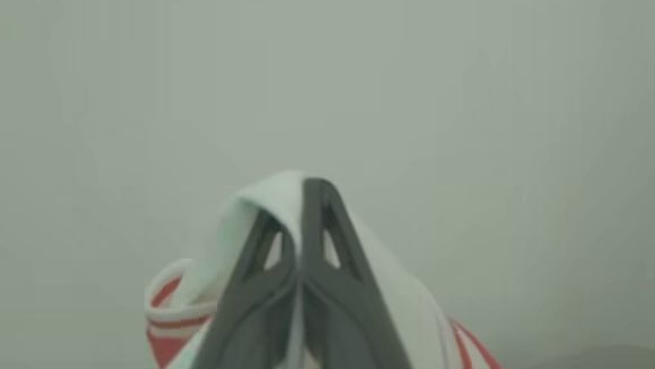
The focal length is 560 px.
viewer distance to the spot at (58, 66) (inches): 14.0
farther target (the spot at (39, 202), the spot at (575, 25)): spot at (575, 25)
lens-to-spot at (276, 63) distance (inches): 16.8
distance from camera to the spot at (88, 224) (inches): 15.7
depth order the spot at (595, 128) vs the spot at (146, 136) - farther: spot at (595, 128)
